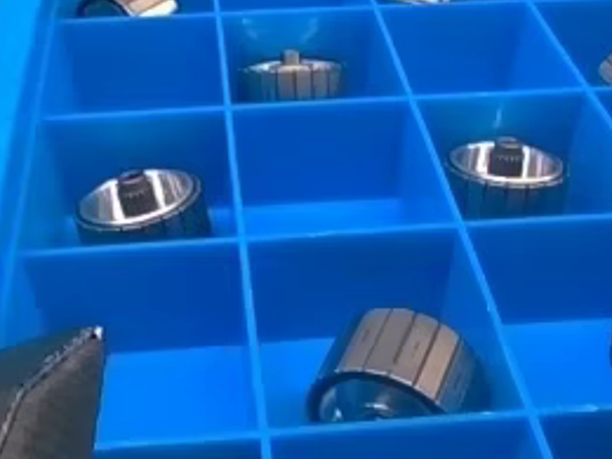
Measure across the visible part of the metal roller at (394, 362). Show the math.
Physical span ≈ 3.2 cm
Opposite edges: (321, 368), (474, 357)
Span in the image = √((474 - 321)² + (368 - 357)²) = 153 px
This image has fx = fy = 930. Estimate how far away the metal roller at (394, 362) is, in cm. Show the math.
Distance = focal length × physical span / span in the image = 930 × 3.2 / 153 = 19.5 cm
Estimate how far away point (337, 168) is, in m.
0.271
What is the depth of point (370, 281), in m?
0.222
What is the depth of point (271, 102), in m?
0.285
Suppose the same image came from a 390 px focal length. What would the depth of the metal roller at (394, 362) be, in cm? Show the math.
Distance = focal length × physical span / span in the image = 390 × 3.2 / 153 = 8.2 cm
